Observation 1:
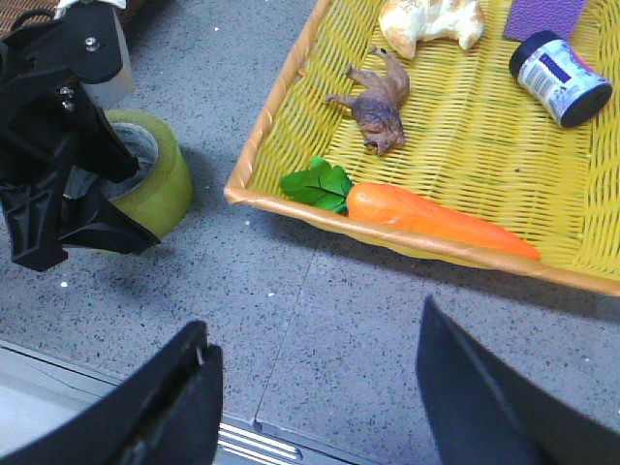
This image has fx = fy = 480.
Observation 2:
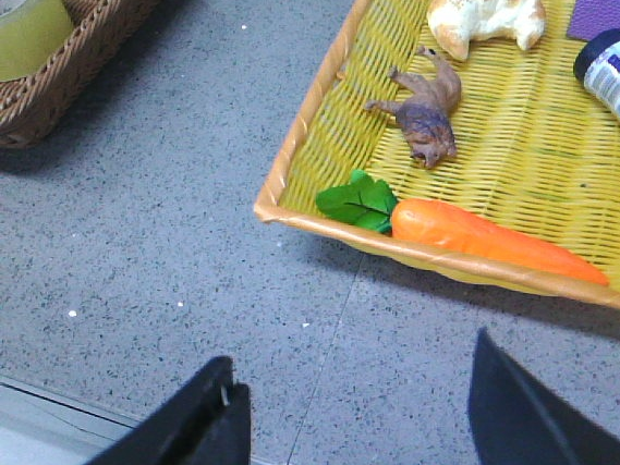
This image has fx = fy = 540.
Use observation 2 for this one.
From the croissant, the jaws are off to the left as seen in the photo.
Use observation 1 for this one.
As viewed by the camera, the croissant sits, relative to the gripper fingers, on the right.
